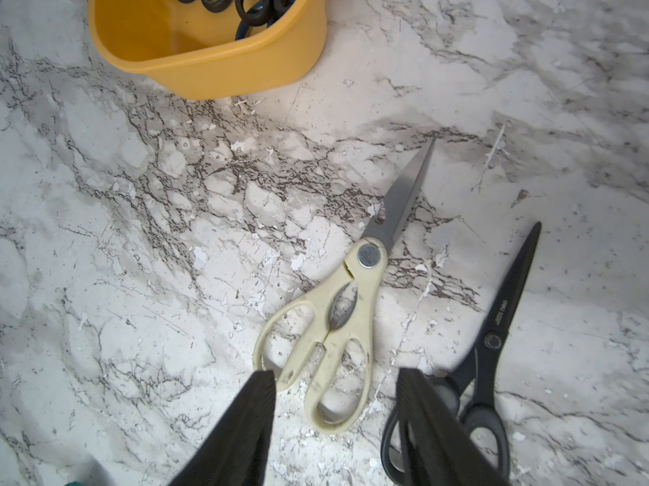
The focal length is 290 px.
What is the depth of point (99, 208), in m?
0.25
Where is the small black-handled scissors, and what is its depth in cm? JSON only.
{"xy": [478, 369], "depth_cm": 17.6}
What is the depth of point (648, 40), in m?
0.18
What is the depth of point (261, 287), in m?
0.21
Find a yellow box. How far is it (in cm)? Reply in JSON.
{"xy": [164, 38], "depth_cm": 24.6}
